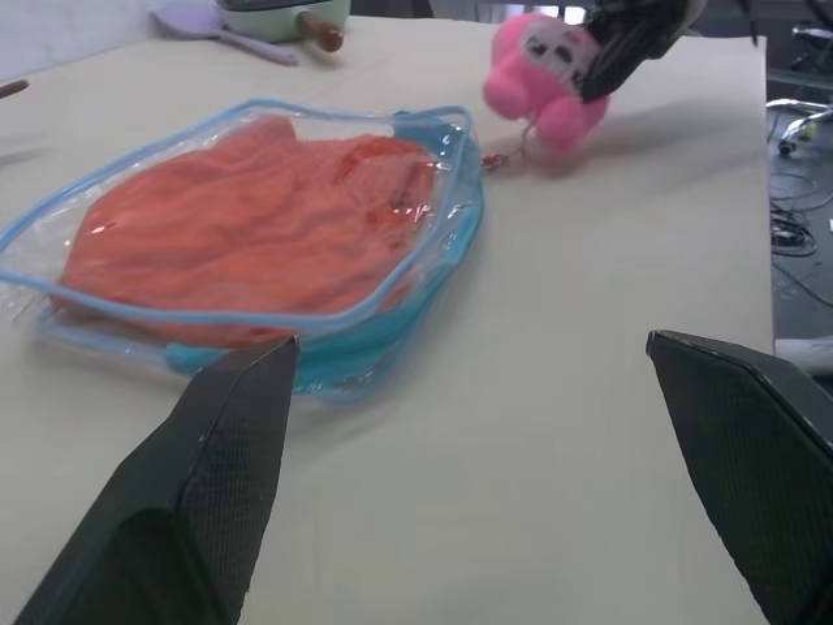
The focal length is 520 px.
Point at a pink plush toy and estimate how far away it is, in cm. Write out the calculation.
Pixel: (542, 55)
Opposite edges: (493, 40), (604, 111)
Size in pixels = √((604 − 493)² + (111 − 40)²) = 132 px
Real size ≈ 9.0 cm
Distance = focal length × real size / size in pixels = 520 × 9.0 / 132 = 35.5 cm
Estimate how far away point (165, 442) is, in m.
0.062
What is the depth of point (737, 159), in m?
0.392
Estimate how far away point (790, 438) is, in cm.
6.4
